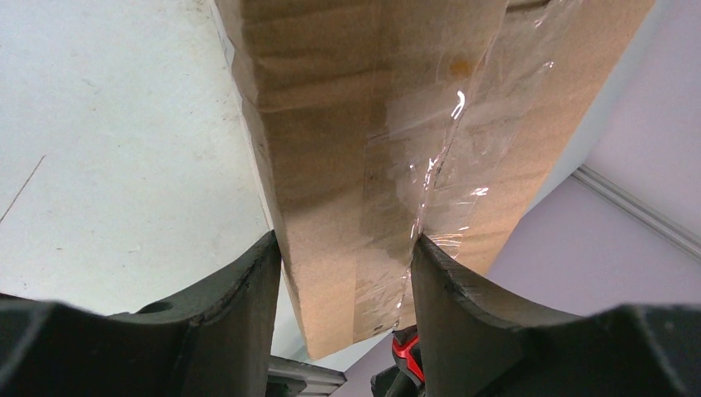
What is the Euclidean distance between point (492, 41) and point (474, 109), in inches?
0.8 in
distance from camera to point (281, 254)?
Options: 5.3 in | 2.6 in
5.3 in
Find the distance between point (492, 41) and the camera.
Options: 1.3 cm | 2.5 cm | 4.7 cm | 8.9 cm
8.9 cm
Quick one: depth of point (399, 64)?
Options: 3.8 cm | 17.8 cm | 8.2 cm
8.2 cm
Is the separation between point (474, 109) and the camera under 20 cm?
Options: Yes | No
Yes
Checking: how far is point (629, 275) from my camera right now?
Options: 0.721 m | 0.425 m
0.721 m
